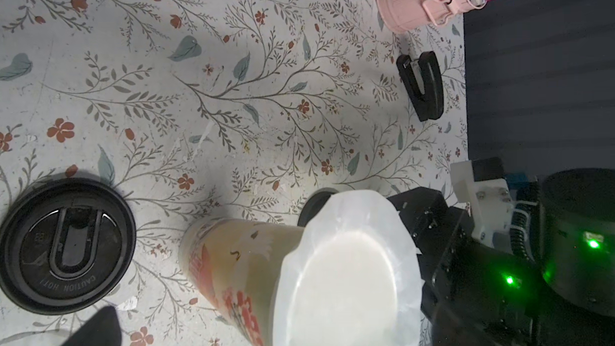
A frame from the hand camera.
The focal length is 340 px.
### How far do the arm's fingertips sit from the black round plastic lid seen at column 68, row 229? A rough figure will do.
~199 millimetres

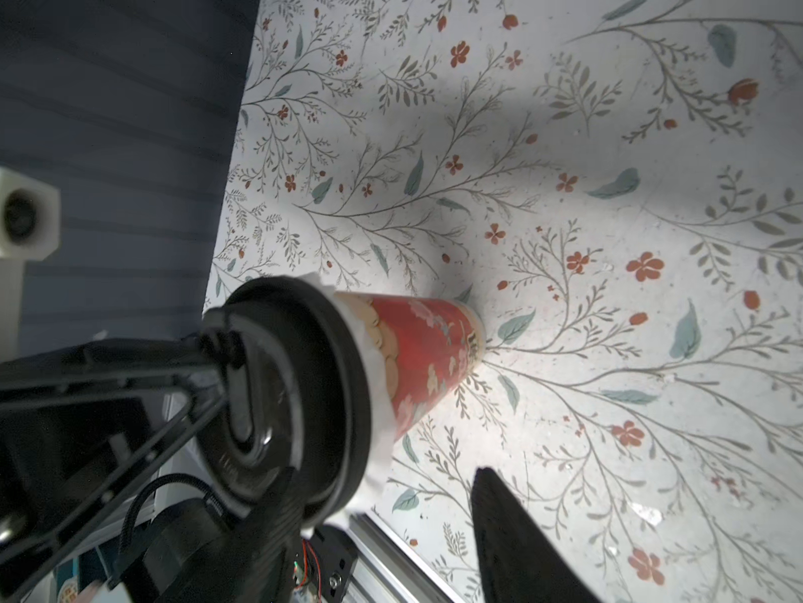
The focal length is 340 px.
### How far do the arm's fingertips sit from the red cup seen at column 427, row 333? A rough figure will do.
~85 millimetres

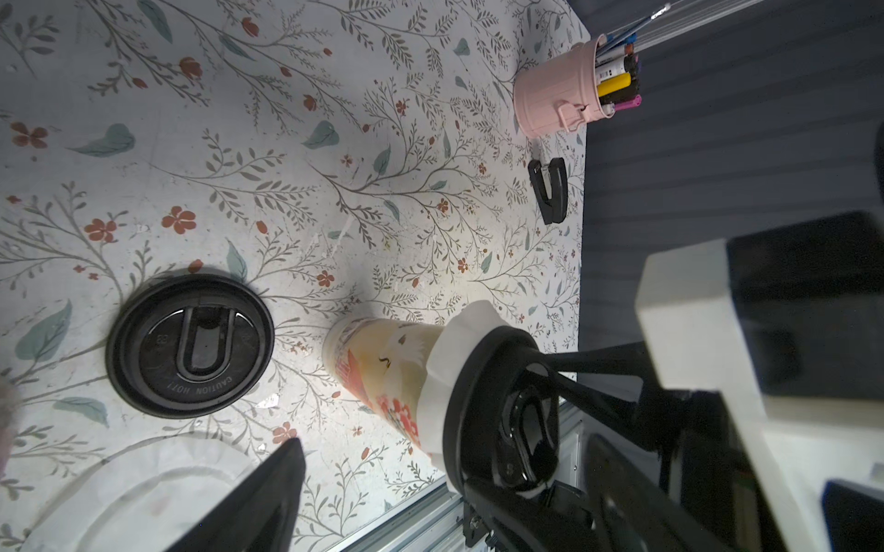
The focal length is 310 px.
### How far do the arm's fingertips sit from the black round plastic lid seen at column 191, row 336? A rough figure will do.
~187 millimetres

